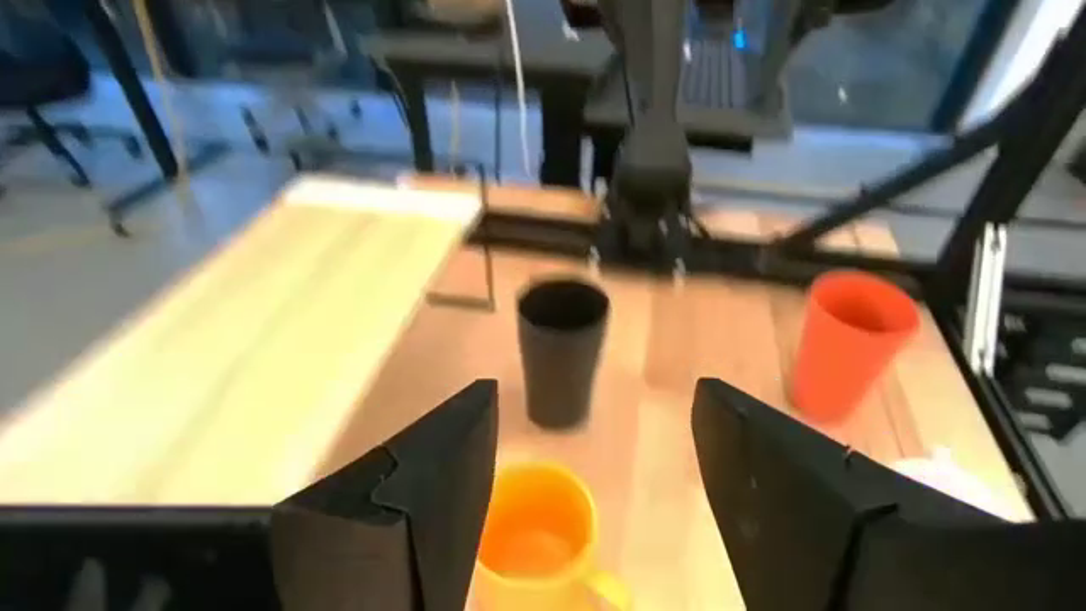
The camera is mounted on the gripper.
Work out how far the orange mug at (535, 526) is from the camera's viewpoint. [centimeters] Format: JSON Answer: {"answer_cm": 42.0}
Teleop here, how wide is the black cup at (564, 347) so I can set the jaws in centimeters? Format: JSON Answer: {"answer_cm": 6.5}
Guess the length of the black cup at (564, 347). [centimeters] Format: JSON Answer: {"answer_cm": 14.0}
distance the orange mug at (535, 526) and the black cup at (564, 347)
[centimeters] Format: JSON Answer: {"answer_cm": 13.9}
